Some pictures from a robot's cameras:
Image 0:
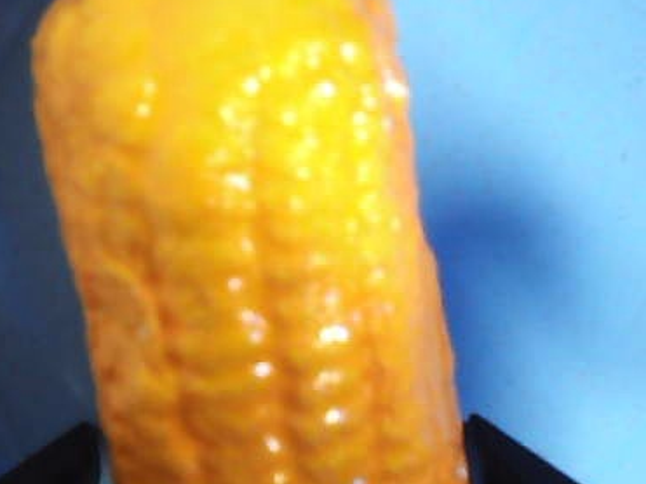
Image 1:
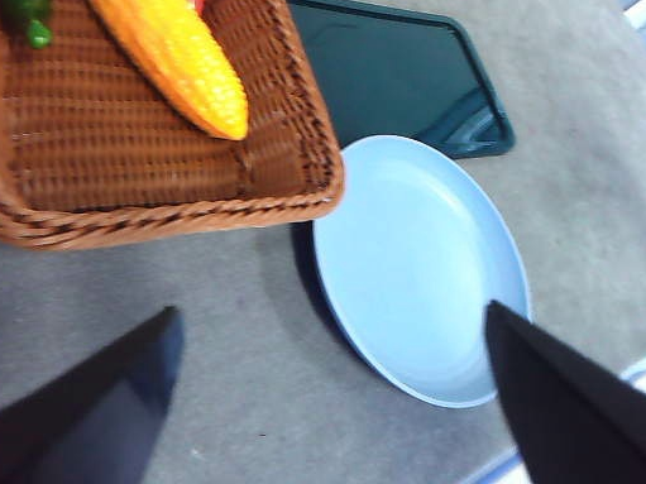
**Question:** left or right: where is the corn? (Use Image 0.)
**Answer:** left

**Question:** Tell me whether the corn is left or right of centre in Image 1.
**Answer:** left

